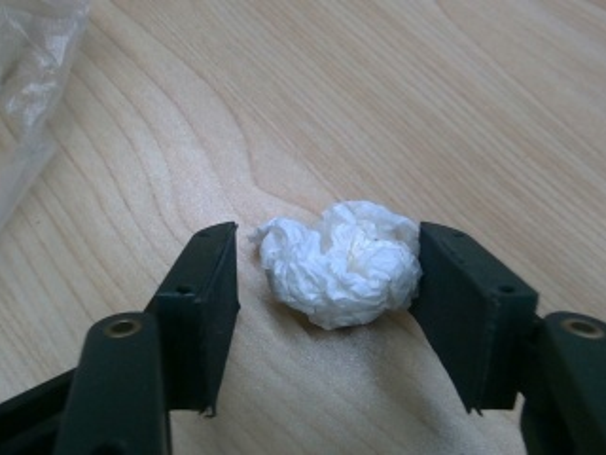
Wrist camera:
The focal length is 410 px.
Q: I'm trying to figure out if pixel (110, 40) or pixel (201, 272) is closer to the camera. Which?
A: Pixel (201, 272)
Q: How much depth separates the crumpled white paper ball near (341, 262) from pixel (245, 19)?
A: 7.2 centimetres
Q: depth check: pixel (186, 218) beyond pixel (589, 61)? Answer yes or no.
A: No
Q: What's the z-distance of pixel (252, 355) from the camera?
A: 10.8 centimetres
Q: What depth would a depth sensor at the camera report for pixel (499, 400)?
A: 7.3 centimetres
